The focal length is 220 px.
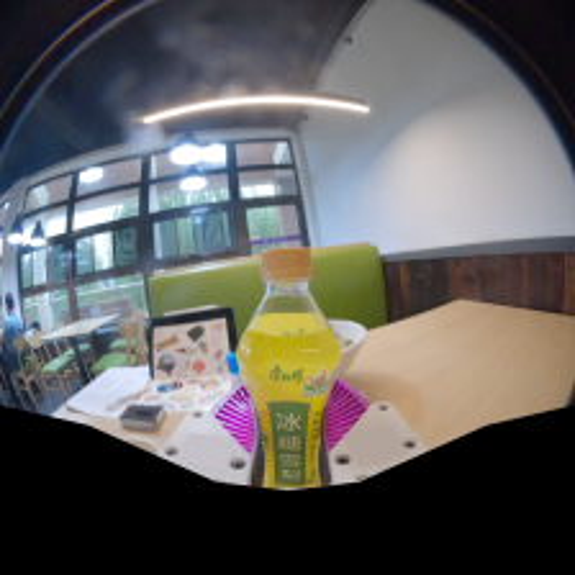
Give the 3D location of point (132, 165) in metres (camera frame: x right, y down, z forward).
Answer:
(-2.288, -1.762, 2.275)

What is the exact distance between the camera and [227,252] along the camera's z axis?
9.557 feet

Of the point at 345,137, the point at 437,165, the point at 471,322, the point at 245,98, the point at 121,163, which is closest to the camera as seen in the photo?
the point at 471,322

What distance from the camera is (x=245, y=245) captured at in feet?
9.80

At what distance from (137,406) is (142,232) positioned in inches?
114.58

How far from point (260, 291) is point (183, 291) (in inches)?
16.09

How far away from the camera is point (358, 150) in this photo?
1.63 m

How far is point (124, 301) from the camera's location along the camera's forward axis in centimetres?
243.7

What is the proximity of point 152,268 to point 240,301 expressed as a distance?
2128mm

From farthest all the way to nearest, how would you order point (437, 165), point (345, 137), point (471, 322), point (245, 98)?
1. point (345, 137)
2. point (437, 165)
3. point (245, 98)
4. point (471, 322)

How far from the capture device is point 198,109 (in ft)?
2.50

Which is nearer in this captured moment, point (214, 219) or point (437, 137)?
point (437, 137)

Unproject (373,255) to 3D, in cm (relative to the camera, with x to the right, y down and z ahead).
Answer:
(51.9, -18.9, 130.2)

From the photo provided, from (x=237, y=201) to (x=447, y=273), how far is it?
2785mm

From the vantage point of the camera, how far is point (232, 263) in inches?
45.29

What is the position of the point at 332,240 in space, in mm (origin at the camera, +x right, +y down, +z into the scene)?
(525, -559, 2642)

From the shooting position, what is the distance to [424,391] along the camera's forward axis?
282mm

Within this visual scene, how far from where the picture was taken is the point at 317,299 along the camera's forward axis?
4.029 feet

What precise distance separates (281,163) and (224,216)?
48.10 inches

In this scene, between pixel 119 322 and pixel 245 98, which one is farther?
pixel 119 322

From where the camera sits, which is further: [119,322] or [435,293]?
[119,322]

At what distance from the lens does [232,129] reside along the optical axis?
264.9 cm

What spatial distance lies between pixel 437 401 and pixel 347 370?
0.21 metres
